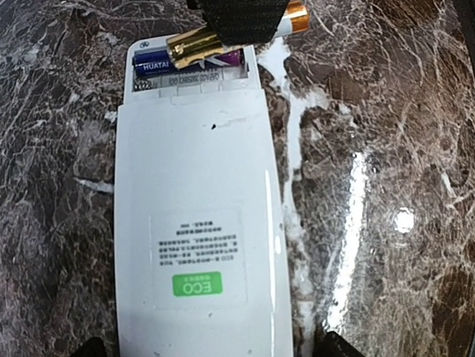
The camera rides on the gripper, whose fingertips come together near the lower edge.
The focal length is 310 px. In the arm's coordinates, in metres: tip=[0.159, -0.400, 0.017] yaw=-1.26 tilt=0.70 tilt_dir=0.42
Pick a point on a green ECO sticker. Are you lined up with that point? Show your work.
Green ECO sticker: pixel (197, 283)
Where the gripper would land if lowered vertically: (214, 353)
Error right in the image ≈ -0.004 m
Error up in the image ≈ 0.024 m
Image right, in the arm's axes = (cos(yaw), sin(yaw)) = (cos(-1.26), sin(-1.26)) = (0.306, -0.952)
Image up, in the arm's axes = (-sin(yaw), cos(yaw)) = (0.952, 0.306)
Move = error right · image right + error up · image up = -0.004 · (0.306, -0.952) + 0.024 · (0.952, 0.306) = (0.022, 0.011) m
New position = tip + move = (0.159, -0.400) + (0.022, 0.011) = (0.181, -0.389) m
Length of the move = √(0.022² + 0.011²) = 0.025 m
Lined up (within 0.02 m)? 0.025 ≥ 0.02, so no
